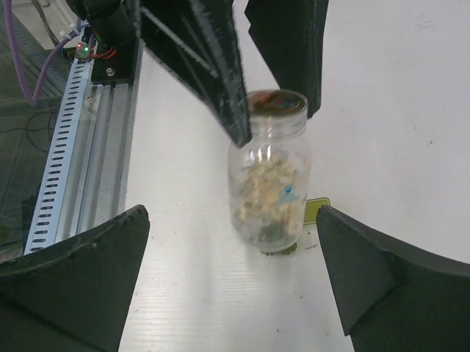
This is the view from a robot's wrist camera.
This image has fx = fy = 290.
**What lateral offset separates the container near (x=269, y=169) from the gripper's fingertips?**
Right by 1.9 cm

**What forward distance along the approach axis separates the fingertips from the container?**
1.9 cm

